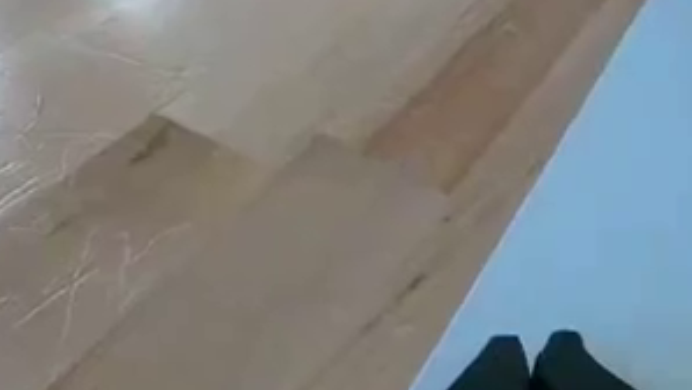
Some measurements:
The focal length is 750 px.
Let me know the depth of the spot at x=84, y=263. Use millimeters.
192 millimeters.

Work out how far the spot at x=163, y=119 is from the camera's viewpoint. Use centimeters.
22.9 centimeters.

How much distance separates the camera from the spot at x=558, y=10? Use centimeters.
27.2 centimeters.

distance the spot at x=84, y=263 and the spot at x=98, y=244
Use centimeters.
0.6 centimeters.

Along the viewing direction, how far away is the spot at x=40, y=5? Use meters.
0.268 meters.

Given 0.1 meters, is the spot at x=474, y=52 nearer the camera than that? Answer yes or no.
No.

